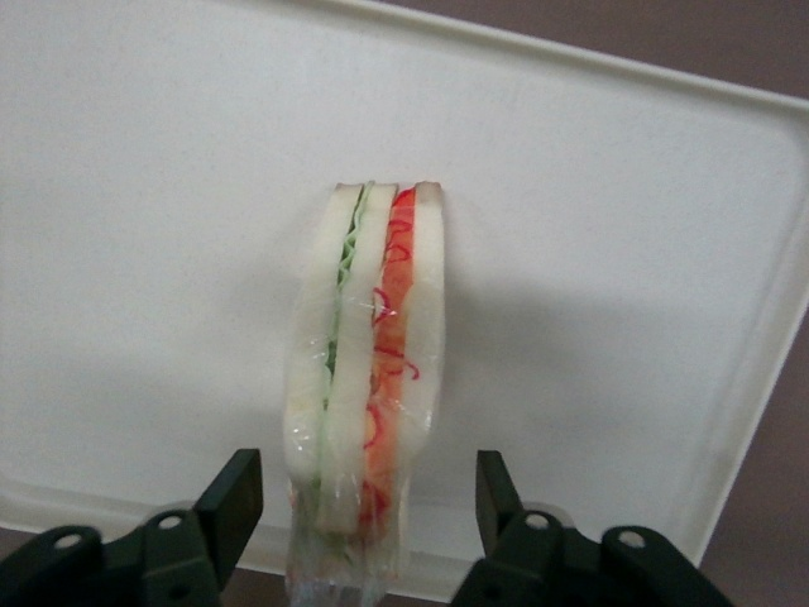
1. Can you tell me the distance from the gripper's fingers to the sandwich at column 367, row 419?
34mm.
